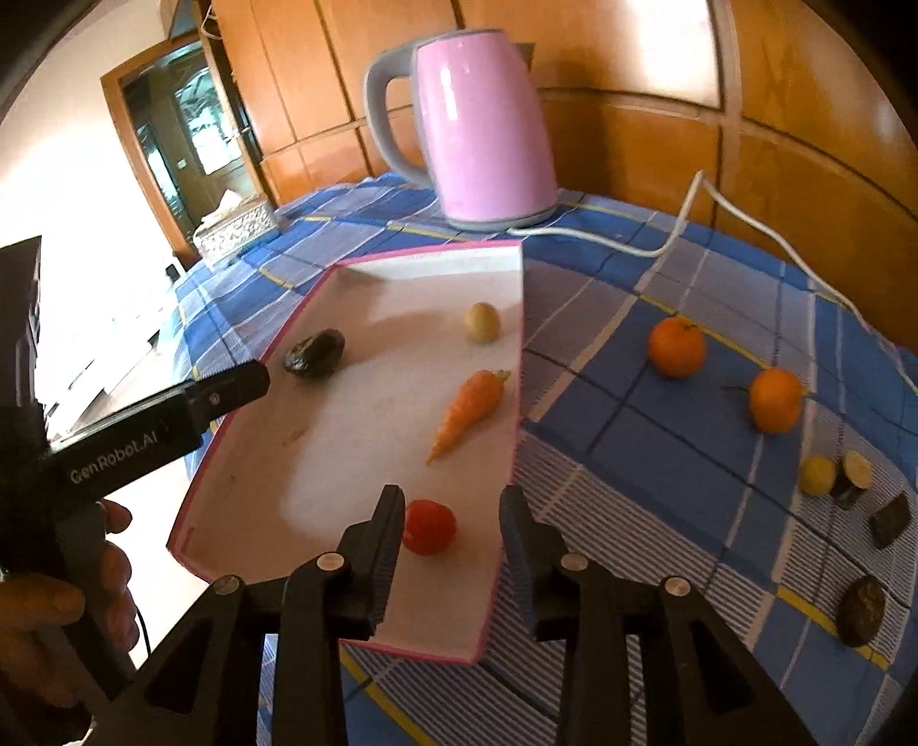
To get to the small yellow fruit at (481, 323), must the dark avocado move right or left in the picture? right
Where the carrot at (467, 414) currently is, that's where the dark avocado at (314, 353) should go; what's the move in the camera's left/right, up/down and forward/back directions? 10.4 centimeters to the right / 4.0 centimeters down / 4.4 centimeters back
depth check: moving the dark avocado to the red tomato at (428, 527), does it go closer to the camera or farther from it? closer
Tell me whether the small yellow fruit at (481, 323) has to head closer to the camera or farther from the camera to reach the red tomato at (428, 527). closer
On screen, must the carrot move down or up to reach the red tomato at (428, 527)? down
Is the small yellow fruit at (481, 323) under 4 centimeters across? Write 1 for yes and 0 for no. 1
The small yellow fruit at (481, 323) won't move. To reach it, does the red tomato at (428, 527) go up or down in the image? up
